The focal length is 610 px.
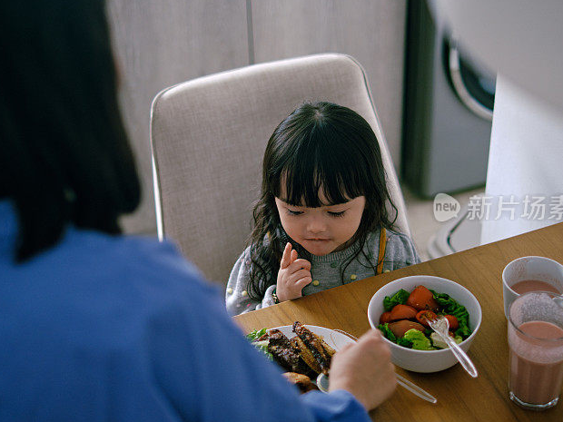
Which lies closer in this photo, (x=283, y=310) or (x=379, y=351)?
(x=379, y=351)

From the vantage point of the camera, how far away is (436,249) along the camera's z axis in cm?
249

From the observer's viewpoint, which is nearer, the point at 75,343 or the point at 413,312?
the point at 75,343

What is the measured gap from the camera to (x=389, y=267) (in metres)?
1.35

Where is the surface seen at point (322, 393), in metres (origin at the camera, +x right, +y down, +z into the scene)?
(0.05, 0.23, 0.77)

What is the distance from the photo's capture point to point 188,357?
483 mm

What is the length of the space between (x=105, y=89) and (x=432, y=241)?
7.12 ft

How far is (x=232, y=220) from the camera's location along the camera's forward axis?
1421 mm

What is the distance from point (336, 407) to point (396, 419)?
0.67ft

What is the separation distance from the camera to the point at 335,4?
93.4 inches

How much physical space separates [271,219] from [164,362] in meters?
0.85

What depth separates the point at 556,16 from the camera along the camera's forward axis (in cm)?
26

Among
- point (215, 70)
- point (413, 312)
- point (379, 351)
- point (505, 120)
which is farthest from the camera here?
point (215, 70)

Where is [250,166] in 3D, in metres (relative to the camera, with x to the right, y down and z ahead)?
(-0.07, -0.10, 1.41)

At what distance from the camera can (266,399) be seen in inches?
22.0

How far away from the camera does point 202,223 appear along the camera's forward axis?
1.39m

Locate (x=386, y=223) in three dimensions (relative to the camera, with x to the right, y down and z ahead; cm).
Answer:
(23, 3, 136)

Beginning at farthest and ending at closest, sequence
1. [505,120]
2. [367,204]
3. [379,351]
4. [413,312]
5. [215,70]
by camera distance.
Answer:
[215,70] > [505,120] > [367,204] > [413,312] > [379,351]

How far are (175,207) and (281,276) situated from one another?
1.11 ft

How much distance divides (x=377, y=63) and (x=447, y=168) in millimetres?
561

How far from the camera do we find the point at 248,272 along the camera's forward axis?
1.33m

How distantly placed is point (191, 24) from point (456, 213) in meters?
1.34

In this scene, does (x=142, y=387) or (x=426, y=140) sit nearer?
(x=142, y=387)
